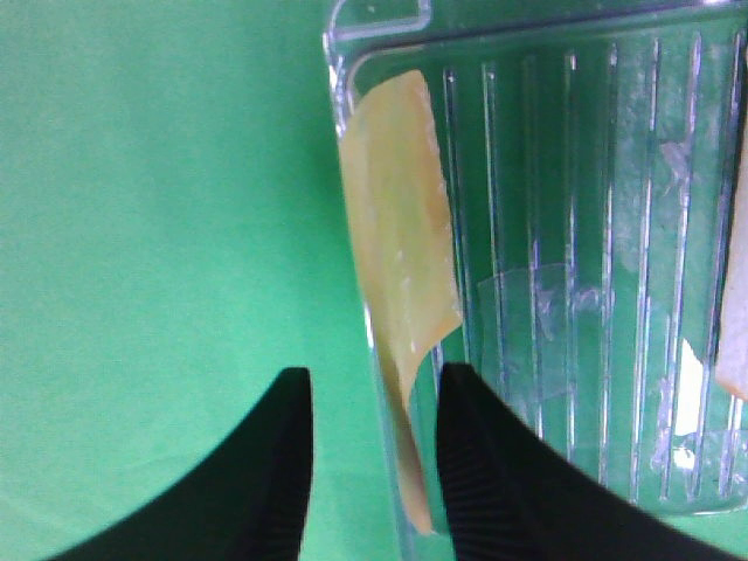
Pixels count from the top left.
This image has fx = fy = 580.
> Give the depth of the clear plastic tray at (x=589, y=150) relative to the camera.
approx. 17.0 centimetres
